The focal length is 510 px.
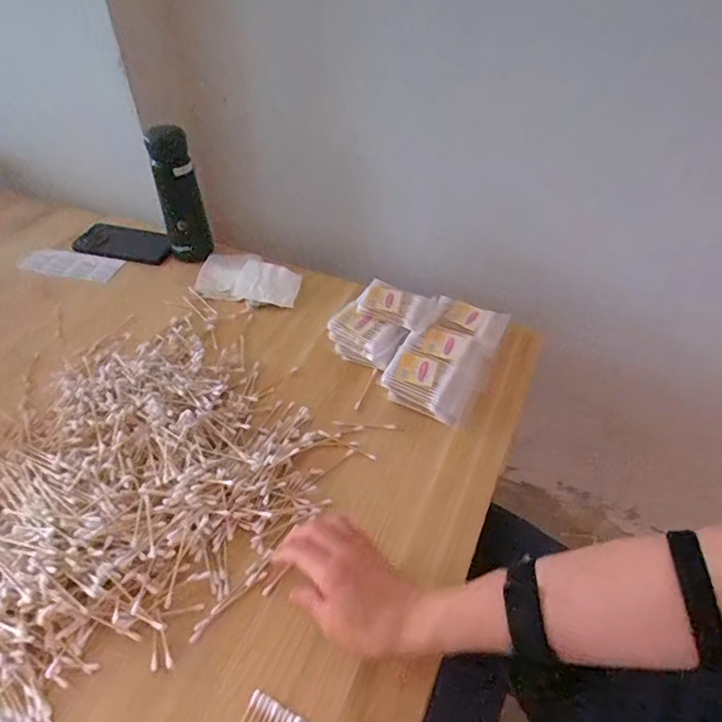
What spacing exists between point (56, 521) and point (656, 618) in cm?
46.6

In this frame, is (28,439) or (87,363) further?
(87,363)

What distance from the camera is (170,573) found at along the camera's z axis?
0.435 meters

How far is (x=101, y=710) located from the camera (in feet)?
1.233

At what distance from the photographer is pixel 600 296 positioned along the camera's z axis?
0.637 meters

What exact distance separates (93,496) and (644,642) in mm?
454

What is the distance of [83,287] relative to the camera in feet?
2.332

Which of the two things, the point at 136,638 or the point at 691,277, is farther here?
the point at 691,277

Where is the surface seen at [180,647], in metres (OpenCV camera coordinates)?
(-0.142, 0.227, 0.403)

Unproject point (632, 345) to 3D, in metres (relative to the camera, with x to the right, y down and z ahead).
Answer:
(0.367, -0.021, 0.689)

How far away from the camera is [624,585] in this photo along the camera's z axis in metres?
0.328

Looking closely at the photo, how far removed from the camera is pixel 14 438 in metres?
0.531

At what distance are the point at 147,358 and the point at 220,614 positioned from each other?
30.4 centimetres

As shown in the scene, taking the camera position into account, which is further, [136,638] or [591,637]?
[136,638]

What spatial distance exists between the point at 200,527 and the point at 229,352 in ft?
0.741

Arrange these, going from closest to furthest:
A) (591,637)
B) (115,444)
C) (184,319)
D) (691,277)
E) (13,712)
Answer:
(591,637) < (13,712) < (115,444) < (691,277) < (184,319)

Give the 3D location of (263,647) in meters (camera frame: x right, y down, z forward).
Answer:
(-0.077, 0.227, 0.403)

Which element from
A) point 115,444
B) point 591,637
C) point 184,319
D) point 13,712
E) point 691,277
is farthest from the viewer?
point 184,319

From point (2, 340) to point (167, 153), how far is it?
32.1cm

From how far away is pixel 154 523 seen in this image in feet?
1.480

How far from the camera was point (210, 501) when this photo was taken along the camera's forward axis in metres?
0.472

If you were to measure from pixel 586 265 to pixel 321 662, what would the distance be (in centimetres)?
50.5

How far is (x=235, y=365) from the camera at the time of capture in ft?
2.012
